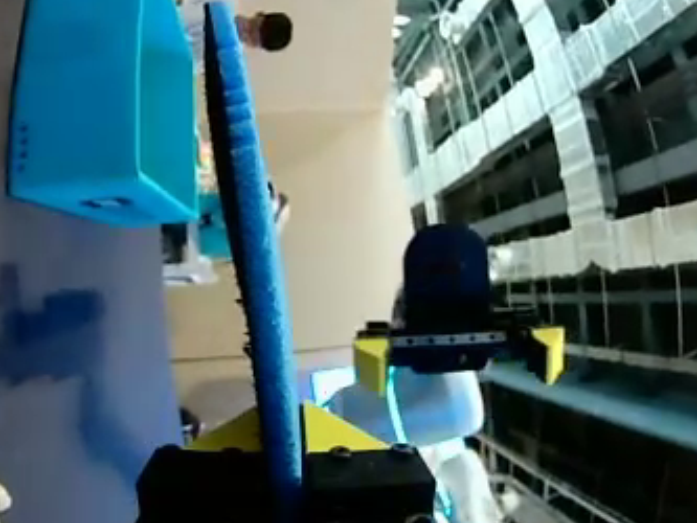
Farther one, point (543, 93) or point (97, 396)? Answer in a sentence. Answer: Of point (543, 93) and point (97, 396), the one sitting further away is point (543, 93).
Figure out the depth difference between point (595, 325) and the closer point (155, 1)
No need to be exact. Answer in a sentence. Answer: Relative to point (155, 1), point (595, 325) is further back by 15 feet.
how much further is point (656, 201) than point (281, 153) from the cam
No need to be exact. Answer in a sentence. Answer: Relative to point (281, 153), point (656, 201) is further back by 5 feet.
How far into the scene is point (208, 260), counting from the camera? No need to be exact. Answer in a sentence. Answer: In camera coordinates, point (208, 260) has a depth of 7 feet.
